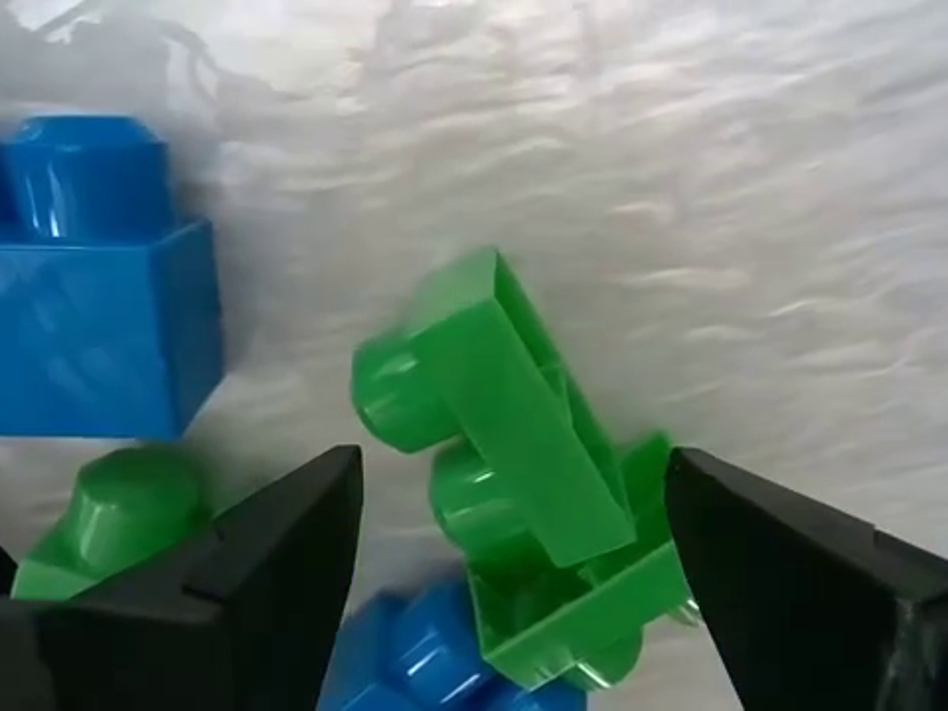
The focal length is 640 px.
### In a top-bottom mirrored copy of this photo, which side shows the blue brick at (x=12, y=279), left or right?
Left

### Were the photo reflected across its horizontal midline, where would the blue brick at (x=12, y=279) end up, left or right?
Left

